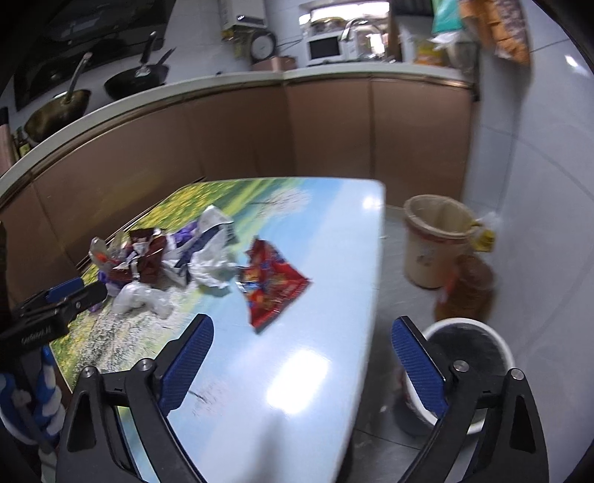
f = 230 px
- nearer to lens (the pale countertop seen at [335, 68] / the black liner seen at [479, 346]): black liner
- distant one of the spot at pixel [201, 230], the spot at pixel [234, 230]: spot at pixel [234, 230]
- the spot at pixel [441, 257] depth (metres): 0.648
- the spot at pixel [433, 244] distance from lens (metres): 0.635
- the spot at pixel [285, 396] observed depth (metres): 0.167
